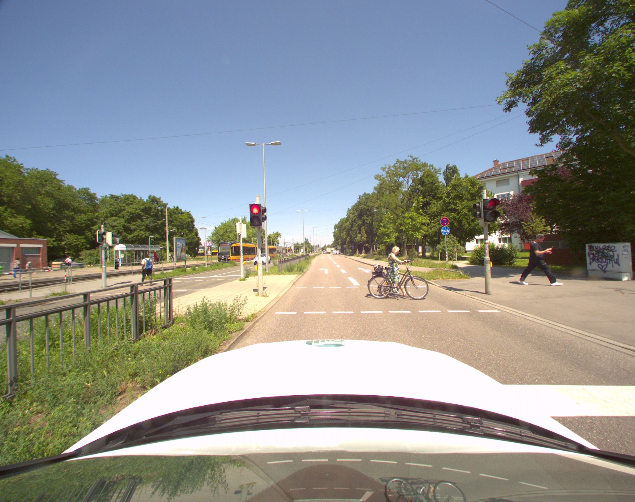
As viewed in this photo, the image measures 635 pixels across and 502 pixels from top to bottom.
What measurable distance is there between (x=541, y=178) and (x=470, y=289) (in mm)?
9478

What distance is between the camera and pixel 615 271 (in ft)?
29.5

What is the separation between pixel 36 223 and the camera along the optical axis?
50414 mm

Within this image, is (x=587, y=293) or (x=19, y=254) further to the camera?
(x=19, y=254)

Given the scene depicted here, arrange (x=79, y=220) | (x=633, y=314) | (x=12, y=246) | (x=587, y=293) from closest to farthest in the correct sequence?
(x=633, y=314)
(x=587, y=293)
(x=12, y=246)
(x=79, y=220)

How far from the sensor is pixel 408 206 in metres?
40.0

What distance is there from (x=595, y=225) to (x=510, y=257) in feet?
26.4

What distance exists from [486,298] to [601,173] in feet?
34.4

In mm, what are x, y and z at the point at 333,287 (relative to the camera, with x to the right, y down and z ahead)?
(486, 1532, 9682)

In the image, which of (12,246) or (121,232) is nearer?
(12,246)

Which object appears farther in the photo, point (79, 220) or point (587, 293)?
point (79, 220)

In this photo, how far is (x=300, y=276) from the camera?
1398 centimetres

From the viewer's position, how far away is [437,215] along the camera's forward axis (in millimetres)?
33890

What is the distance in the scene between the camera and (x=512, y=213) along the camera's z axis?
29.9 metres

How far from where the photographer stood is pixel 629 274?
8837mm

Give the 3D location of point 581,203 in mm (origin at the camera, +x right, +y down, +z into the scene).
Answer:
(11567, -2041, 10581)

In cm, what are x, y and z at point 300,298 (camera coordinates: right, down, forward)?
(-69, 155, 767)

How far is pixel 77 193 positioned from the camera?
212ft

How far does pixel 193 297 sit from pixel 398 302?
21.0 feet

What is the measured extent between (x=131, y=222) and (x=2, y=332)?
58027 mm

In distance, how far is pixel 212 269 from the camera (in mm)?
23259

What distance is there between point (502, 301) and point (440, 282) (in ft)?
11.9

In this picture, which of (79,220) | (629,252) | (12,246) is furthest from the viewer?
(79,220)
